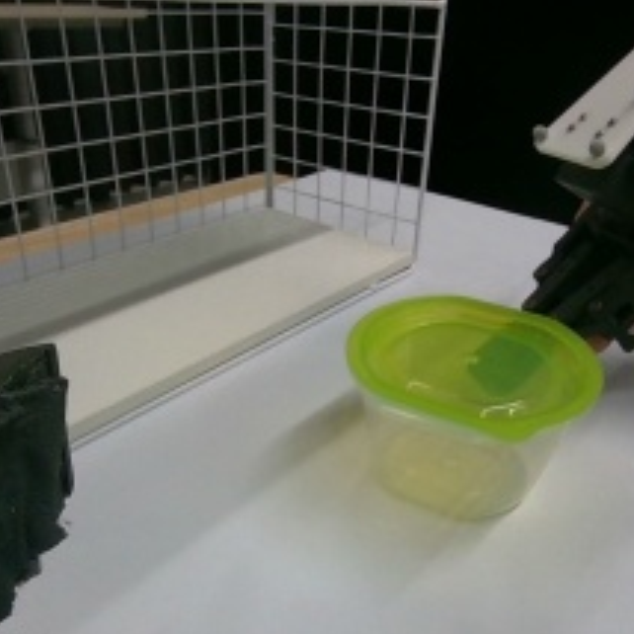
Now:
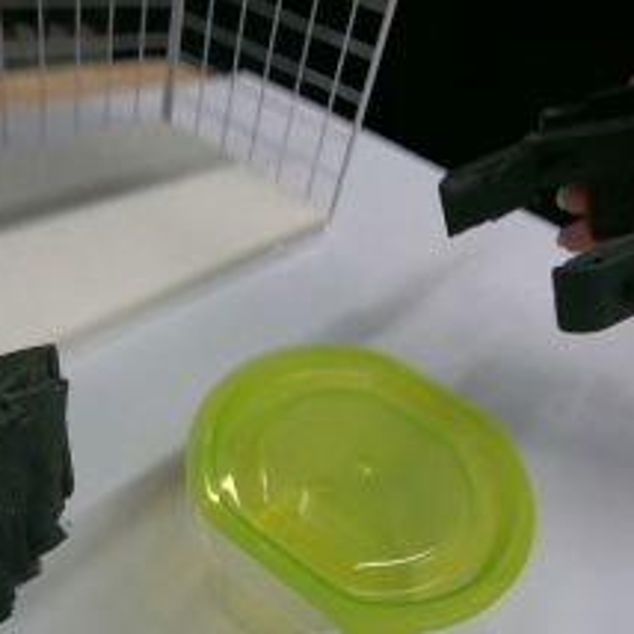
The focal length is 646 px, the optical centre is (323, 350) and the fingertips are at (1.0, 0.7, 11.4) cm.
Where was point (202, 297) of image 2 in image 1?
[317, 324]
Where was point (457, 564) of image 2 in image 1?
[549, 398]
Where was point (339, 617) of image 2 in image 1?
[481, 426]
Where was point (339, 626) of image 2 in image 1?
[482, 432]
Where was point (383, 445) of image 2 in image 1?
[479, 345]
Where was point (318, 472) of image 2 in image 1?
[440, 366]
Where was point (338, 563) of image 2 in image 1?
[470, 411]
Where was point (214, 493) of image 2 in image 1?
[374, 382]
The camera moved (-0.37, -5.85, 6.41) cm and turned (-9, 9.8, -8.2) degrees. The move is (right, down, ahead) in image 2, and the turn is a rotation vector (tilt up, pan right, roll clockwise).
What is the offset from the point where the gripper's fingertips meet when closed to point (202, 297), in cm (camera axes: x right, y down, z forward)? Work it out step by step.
Match in image 1: (317, 324)
Lens distortion: small
Corrected for the turn = (317, 324) rotated by (9, -9.8, 8.2) degrees = (216, 211)
Disparity in y = 211 − 297 = -86 px
Pixels from centre = 211 − 350 = -139 px
Depth = (focal length × move down − pixels from centre × move ahead) / disparity = (646 × (-5.85) − (-139) × 6.41) / (-86) = (-3779.1 − (-890.99)) / (-86) = -2888.11 / (-86) = 33.6 cm
Right of the camera = (x − centre x) × depth / focal length = (202 − 323) × 33.6 / 646 = -6.3 cm
Down from the camera = (y − centre y) × depth / focal length = (297 − 350) × 33.6 / 646 = -2.8 cm
From the fingertips = (right, down, depth) − fingertips = (-6.3, -2.8, 33.6) − (1.0, 0.7, 11.4) = (-7.3, -3.5, 22.2) cm
Would closing now pinch that exact spot? no
